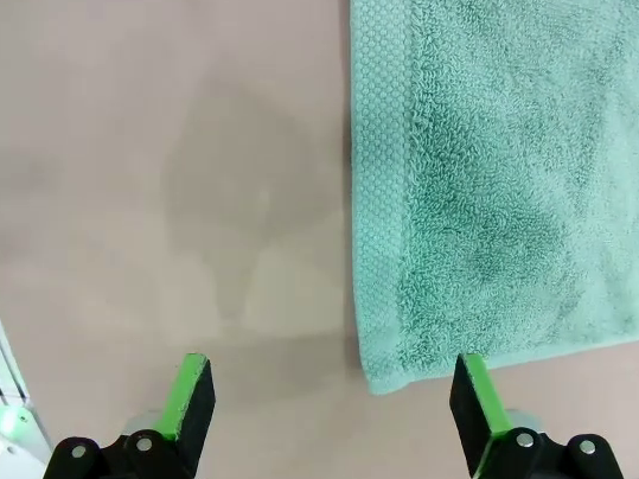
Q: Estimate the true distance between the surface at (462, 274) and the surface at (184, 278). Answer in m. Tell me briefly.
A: Straight line: 0.109 meters.
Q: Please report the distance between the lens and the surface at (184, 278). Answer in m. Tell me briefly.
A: 0.157 meters or so.
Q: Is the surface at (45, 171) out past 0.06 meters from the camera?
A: yes
